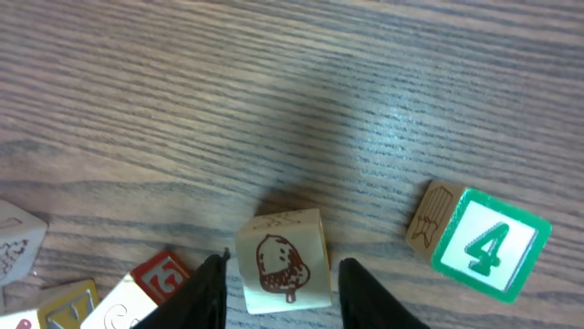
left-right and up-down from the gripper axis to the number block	Right by 6.2 cm, up by 0.8 cm.
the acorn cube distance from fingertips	0.8 cm.
